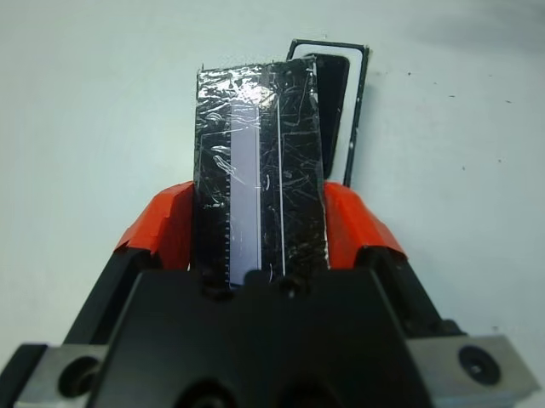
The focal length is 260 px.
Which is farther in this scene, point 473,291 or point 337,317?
point 473,291

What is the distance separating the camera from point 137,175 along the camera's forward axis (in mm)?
163

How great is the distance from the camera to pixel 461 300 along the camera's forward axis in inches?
4.68

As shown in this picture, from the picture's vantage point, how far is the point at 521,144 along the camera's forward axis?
5.78 inches

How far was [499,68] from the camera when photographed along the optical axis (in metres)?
0.17

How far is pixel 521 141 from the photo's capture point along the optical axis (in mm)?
147

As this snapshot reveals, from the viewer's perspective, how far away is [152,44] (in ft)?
0.69

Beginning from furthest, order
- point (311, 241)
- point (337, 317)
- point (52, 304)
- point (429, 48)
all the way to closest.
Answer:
point (429, 48)
point (52, 304)
point (311, 241)
point (337, 317)

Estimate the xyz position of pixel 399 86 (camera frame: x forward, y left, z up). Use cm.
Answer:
(17.1, -9.6, 8.6)

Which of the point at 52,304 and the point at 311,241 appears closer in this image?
the point at 311,241

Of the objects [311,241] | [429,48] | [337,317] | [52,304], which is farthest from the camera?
[429,48]

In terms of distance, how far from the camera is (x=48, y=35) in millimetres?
232

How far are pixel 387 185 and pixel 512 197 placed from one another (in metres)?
0.07

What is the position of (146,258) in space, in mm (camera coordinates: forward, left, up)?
(77, 33, -14)

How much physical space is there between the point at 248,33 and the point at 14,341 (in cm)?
25.6

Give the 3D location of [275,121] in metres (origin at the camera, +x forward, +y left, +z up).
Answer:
(0.118, -0.009, 0.043)

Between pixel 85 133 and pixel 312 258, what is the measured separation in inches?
7.10

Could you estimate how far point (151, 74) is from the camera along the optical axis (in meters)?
0.20

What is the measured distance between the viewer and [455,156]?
0.484 ft

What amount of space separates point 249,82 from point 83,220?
125mm

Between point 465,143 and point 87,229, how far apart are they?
0.23 meters

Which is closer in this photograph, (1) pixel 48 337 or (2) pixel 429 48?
(1) pixel 48 337

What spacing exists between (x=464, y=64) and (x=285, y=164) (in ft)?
0.55
